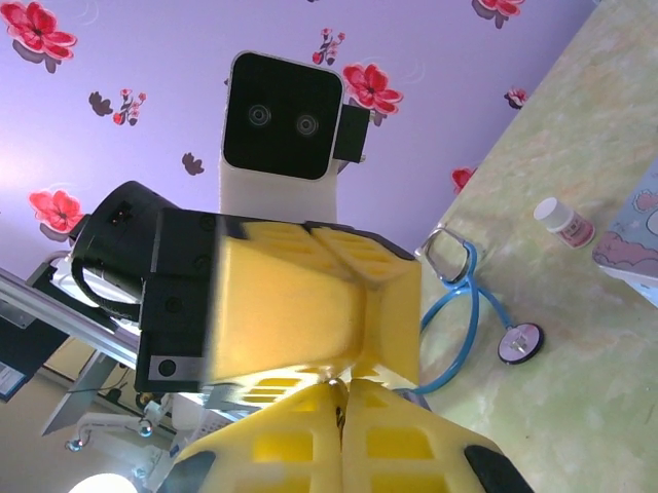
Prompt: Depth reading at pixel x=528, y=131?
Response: 60.0cm

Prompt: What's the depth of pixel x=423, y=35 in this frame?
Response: 70.3cm

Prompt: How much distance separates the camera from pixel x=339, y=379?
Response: 8.6cm

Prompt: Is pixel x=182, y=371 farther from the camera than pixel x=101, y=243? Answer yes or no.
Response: no

